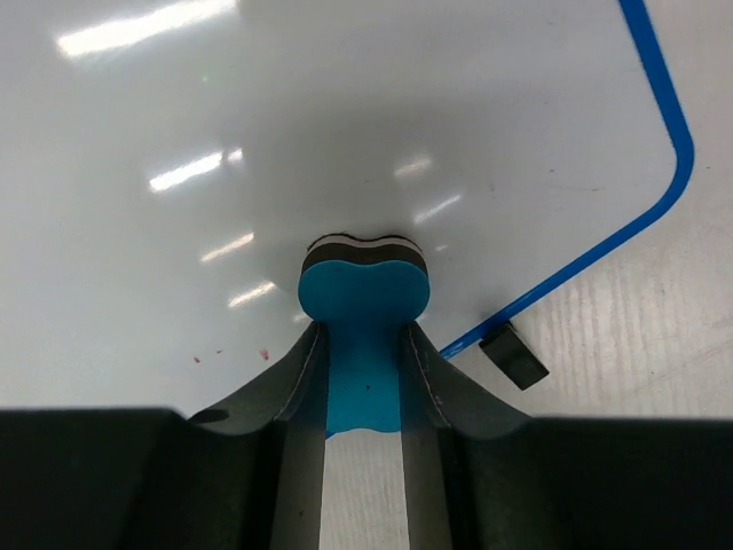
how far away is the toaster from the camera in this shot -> This image doesn't seem to have a toaster in it.
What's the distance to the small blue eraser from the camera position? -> Somewhere near 13.6 cm.
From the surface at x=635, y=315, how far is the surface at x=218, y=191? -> roughly 17.0 cm
